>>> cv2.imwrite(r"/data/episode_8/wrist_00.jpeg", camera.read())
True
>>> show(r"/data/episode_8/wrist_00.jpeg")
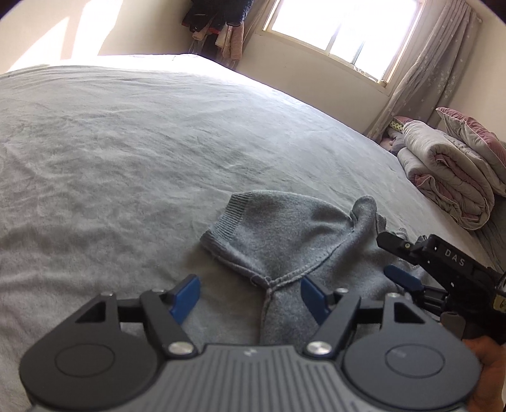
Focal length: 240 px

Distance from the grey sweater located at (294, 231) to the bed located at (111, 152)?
0.209 meters
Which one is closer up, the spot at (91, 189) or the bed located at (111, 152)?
The spot at (91, 189)
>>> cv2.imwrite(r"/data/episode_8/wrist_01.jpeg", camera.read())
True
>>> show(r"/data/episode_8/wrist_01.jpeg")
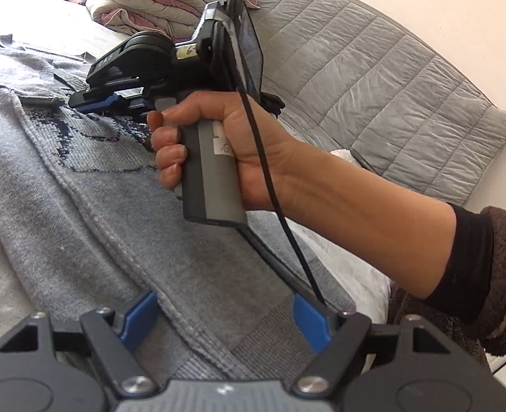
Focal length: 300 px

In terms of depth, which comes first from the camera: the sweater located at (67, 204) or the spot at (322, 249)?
The sweater located at (67, 204)
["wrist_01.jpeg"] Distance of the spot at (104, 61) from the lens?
0.199 meters
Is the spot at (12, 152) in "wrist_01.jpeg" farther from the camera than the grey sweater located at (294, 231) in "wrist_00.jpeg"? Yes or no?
No
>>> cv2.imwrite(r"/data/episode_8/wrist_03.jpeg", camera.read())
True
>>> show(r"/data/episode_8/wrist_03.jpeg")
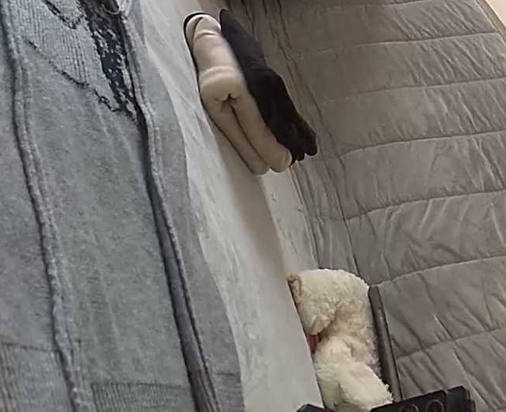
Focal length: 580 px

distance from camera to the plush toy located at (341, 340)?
0.787 meters
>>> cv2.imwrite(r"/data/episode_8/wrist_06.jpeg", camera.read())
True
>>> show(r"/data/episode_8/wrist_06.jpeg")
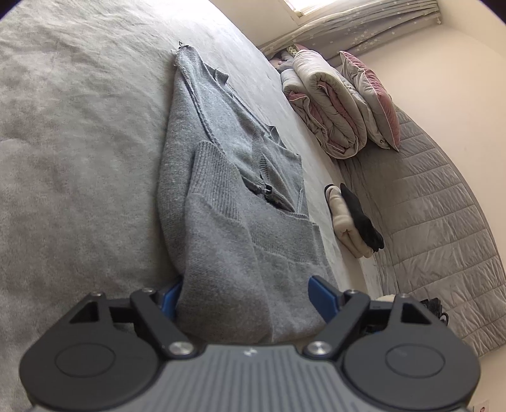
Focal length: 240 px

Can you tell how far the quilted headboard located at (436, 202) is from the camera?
0.848 meters
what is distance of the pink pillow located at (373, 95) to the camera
0.871 meters
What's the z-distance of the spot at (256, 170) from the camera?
0.287 meters
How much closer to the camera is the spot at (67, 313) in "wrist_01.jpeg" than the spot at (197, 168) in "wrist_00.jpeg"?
0.155 meters
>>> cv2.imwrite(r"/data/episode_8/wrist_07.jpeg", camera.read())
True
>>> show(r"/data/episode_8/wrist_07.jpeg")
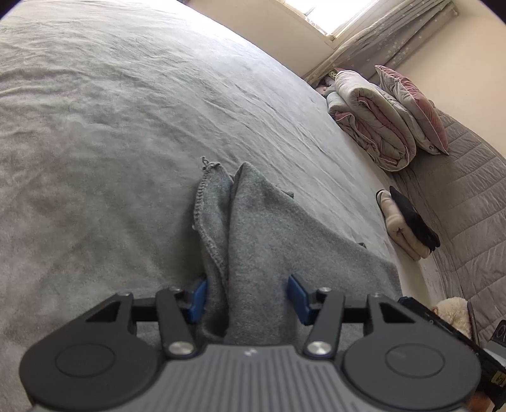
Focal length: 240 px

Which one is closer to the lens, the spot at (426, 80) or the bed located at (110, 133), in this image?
The bed located at (110, 133)
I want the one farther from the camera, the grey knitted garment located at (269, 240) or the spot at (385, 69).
The spot at (385, 69)
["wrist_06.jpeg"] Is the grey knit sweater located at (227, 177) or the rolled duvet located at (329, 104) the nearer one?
The grey knit sweater
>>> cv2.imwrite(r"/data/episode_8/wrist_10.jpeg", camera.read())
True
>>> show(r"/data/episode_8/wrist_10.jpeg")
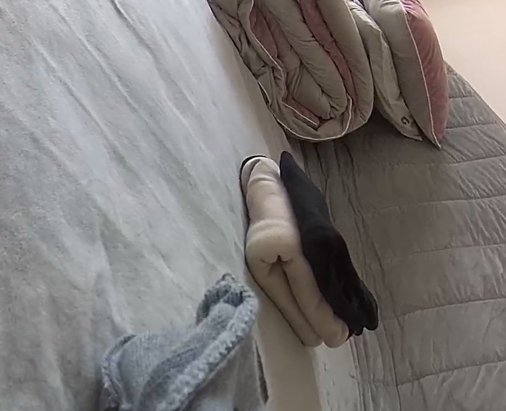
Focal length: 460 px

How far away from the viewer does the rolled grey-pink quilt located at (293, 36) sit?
0.958 meters
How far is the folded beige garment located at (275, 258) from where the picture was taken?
0.425 meters
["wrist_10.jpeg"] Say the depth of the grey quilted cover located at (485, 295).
0.844 meters
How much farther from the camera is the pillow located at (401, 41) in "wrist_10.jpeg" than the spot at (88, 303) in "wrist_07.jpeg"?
0.878 meters
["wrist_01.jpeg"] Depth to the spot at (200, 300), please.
0.169 meters
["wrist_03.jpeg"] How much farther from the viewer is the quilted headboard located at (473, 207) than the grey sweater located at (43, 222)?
0.883 meters
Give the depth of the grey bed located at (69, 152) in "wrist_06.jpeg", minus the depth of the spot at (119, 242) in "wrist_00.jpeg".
-0.047 meters
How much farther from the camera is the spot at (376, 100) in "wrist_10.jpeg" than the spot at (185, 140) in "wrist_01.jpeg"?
0.909 meters
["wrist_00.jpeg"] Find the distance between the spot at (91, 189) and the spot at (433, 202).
1.077 meters
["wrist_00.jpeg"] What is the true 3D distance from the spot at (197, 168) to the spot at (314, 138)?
0.431 meters
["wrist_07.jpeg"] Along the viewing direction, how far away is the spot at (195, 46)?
0.447 meters
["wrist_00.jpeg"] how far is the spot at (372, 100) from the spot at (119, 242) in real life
2.410 meters
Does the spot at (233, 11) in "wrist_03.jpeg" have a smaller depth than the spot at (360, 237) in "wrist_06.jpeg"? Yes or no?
No
